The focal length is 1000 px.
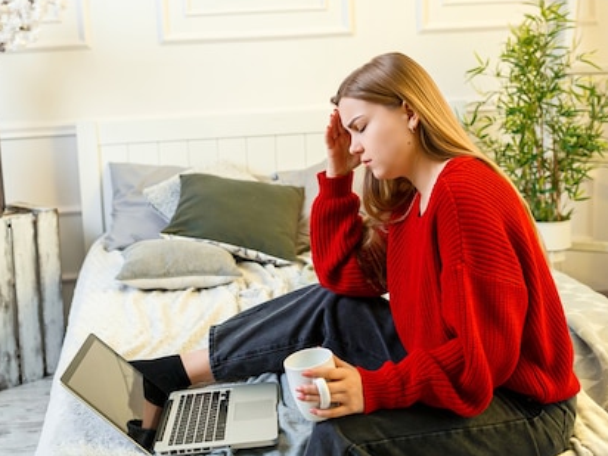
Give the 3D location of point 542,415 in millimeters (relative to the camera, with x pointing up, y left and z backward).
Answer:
(-341, -433, -1831)

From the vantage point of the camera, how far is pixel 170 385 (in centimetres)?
218

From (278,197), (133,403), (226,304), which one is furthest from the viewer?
(278,197)

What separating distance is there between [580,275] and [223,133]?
1.60 m

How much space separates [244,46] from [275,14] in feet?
0.56

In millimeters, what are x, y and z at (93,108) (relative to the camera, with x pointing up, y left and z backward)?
(452, 795, -3785)

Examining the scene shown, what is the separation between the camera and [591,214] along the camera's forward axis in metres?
4.12

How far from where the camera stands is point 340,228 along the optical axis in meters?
2.25

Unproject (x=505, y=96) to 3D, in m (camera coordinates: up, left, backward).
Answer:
(0.52, -0.79, -3.97)

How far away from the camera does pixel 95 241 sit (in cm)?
381

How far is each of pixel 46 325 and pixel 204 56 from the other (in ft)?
3.81

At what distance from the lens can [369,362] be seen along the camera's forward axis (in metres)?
2.14

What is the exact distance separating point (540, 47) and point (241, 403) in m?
2.09

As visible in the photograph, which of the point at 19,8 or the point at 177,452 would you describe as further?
the point at 19,8

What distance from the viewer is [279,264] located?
3.34 metres

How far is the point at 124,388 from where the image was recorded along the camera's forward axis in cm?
206

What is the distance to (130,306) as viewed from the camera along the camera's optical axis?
288 cm

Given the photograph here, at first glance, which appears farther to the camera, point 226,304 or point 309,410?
point 226,304

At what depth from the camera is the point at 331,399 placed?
5.47 feet

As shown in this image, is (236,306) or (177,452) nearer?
(177,452)

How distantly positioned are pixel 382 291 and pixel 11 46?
1.80 meters

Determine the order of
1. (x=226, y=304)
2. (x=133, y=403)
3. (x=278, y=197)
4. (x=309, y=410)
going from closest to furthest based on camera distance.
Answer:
(x=309, y=410) < (x=133, y=403) < (x=226, y=304) < (x=278, y=197)

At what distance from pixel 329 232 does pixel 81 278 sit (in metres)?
1.35
